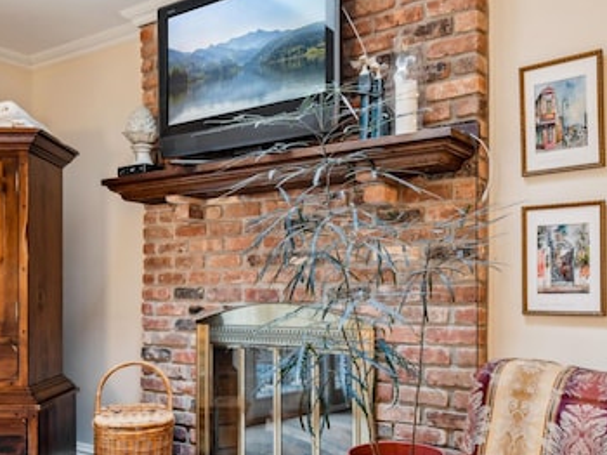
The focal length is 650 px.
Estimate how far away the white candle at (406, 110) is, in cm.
235.2
